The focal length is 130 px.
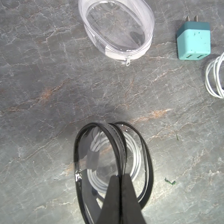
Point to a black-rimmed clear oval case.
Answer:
(115, 135)

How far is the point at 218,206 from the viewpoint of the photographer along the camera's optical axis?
0.20m

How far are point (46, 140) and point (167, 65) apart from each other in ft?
0.69

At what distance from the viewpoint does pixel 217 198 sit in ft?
0.65

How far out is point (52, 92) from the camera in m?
0.18

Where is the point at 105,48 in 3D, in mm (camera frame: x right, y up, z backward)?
(-8, 78, -169)

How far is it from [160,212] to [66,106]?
200 millimetres

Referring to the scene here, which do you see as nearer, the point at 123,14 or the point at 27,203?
the point at 27,203

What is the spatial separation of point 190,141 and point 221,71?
0.13m

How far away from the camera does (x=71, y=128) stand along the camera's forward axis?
0.18m

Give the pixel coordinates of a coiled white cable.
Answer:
[134, 153]

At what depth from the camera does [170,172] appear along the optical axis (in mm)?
193

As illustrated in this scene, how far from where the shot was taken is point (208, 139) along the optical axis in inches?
7.94

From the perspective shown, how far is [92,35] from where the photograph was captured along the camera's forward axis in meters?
0.17

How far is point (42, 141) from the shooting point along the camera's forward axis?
0.592 feet

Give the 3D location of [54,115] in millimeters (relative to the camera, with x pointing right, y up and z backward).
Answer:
(-81, -5, -184)

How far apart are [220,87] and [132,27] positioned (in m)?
0.16
